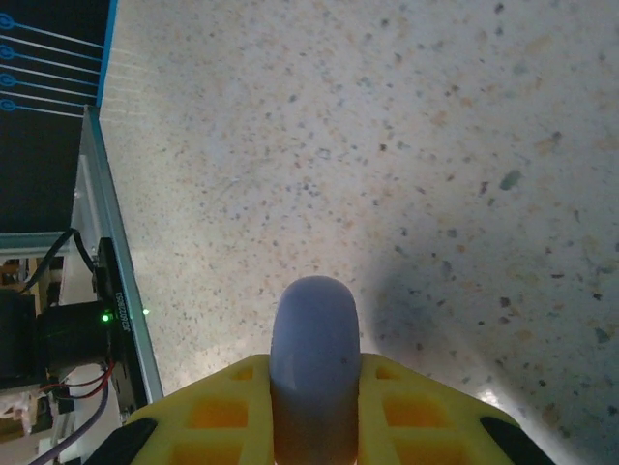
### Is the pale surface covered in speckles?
Yes, it is speckled.

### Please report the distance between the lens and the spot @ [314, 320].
8.0 centimeters.

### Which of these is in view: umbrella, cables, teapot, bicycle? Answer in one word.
Cables

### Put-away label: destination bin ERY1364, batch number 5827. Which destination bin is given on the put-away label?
The destination bin is ERY1364.

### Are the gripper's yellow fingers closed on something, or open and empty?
They are closed on a smooth, rounded object.

